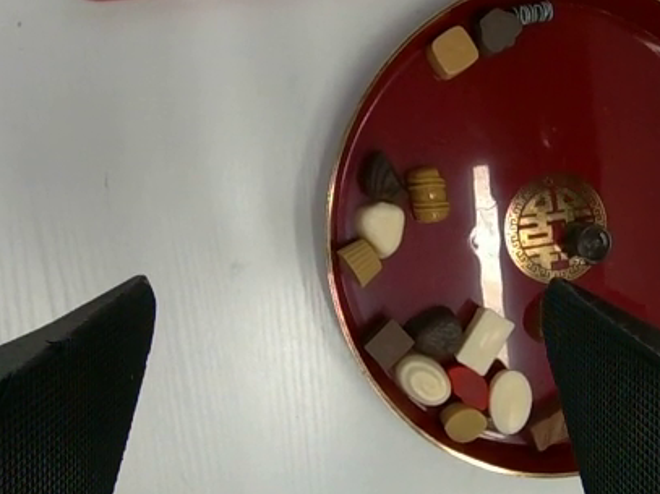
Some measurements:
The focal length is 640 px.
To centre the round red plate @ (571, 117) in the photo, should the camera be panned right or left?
right
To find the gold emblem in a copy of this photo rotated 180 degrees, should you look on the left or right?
left
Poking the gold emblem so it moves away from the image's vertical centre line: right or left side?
left
